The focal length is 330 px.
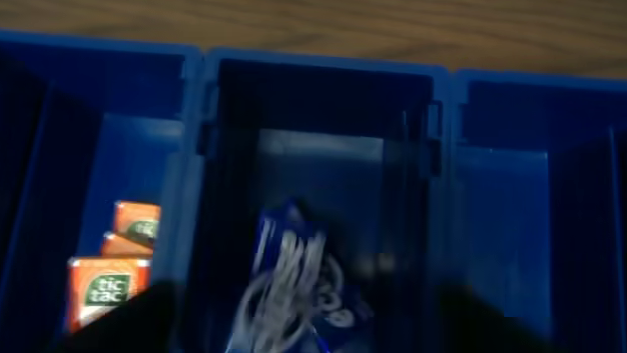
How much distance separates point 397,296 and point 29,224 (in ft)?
0.57

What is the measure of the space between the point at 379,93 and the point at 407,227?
63mm

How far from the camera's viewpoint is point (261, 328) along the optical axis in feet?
0.50

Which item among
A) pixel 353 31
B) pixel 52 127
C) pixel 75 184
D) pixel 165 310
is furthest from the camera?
pixel 353 31

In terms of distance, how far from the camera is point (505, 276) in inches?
7.70

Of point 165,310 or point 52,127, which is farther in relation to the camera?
point 52,127

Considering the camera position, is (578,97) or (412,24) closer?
(578,97)

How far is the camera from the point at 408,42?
0.23 metres

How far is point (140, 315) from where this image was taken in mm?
70

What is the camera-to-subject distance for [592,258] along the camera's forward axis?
16.6 cm

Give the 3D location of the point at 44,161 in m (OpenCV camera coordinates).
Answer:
(-0.133, -0.007, 0.159)

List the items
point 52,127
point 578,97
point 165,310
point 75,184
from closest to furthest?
point 165,310 < point 578,97 < point 52,127 < point 75,184

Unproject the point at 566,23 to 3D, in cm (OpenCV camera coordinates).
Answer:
(17.9, -10.8, 23.3)

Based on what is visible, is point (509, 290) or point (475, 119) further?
point (509, 290)

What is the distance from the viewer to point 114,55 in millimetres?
142

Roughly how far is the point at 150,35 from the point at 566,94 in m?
0.25

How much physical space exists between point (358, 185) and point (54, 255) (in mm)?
171

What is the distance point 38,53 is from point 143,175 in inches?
3.27

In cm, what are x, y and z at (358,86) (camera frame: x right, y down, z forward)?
(2.1, -4.1, 14.9)

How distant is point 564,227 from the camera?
0.613 ft

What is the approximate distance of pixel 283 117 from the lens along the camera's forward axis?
18.9 centimetres

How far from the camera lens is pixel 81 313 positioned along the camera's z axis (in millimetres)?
149

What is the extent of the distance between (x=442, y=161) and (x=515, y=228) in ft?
0.37
